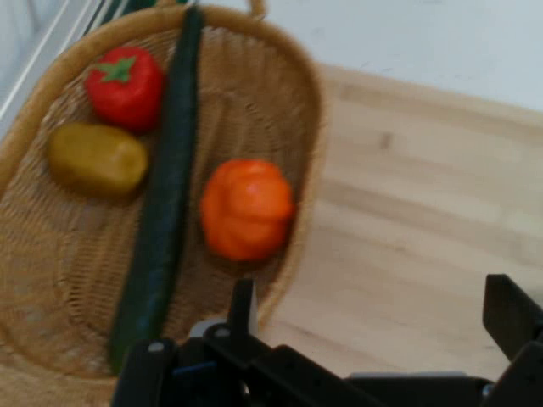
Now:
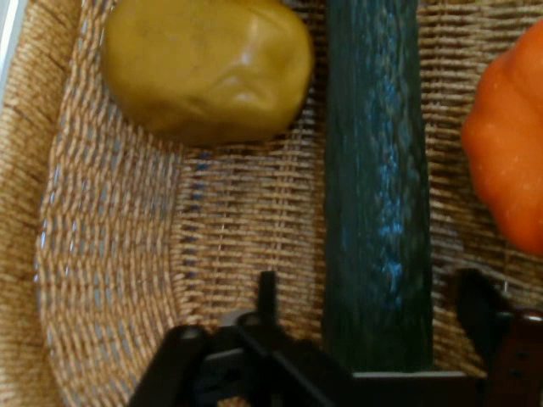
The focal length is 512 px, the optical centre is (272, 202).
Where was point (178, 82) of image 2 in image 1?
[79, 162]
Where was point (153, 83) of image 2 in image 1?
[68, 160]
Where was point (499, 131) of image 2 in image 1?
[208, 199]
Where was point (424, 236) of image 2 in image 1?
[175, 241]
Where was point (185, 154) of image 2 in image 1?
[79, 202]
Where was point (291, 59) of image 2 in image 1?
[135, 161]
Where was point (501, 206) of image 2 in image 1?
[207, 230]
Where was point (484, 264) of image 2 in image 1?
[211, 267]
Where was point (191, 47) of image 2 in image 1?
[89, 147]
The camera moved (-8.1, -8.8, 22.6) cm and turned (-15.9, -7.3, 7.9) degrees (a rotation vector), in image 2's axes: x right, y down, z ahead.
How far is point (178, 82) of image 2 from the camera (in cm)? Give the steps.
Same point in image 1: (79, 162)
Lens distortion: small
Without the rotation = (79, 162) rotated by (15.9, 7.3, -7.9) degrees = (129, 41)
Disparity in x = 129 - 178 = -49 px
Pixels from centre = 129 - 272 = -143 px
Depth = (focal length * move right - pixels from centre * move ahead) / disparity = (512 * (-8.1) - (-143) * 22.6) / (-49) = (-4147.2 - (-3231.8)) / (-49) = -915.4 / (-49) = 18.7 cm
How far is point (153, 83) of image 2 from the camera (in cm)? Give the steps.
Same point in image 1: (68, 160)
Lens distortion: small
Without the rotation = (68, 160) rotated by (15.9, 7.3, -7.9) degrees = (118, 40)
Disparity in y = 40 - 83 = -43 px
Pixels from centre = 40 - 202 = -162 px
Depth = (focal length * move down - pixels from centre * move ahead) / disparity = (512 * (-8.8) - (-162) * 22.6) / (-43) = (-4505.6 - (-3661.2)) / (-43) = -844.4 / (-43) = 19.6 cm
